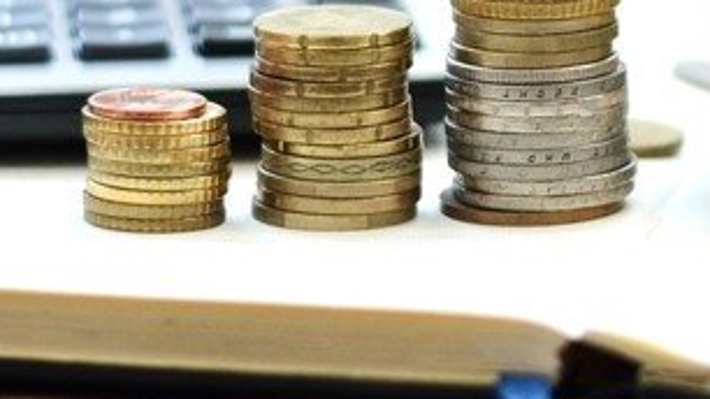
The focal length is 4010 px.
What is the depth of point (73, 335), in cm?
51.5
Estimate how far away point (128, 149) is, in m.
0.555
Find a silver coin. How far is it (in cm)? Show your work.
Pixel: (541, 172)
Edges: (453, 170), (632, 163)
Apparent size = sqrt((632 - 453)**2 + (170 - 163)**2) = 179 px
True size ~ 2.5 cm
Distance = focal length * true size / apparent size = 4010 * 2.5 / 179 = 56.0 cm
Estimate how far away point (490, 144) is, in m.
0.564
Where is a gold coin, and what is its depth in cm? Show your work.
Pixel: (520, 214)
Edges: (442, 212), (622, 207)
Apparent size = sqrt((622 - 442)**2 + (212 - 207)**2) = 180 px
True size ~ 2.6 cm
Distance = focal length * true size / apparent size = 4010 * 2.6 / 180 = 57.9 cm
